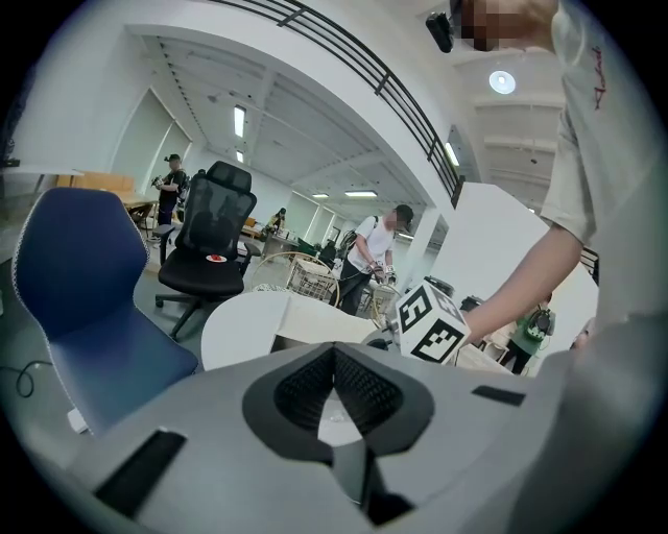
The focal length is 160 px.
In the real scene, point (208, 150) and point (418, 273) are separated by 839.0 cm, point to point.
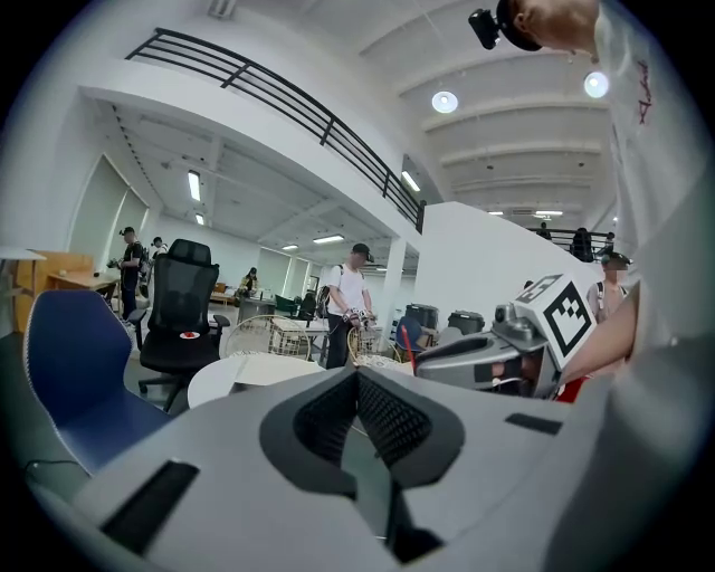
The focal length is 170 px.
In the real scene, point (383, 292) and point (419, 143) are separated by 430.4 cm, point to point.
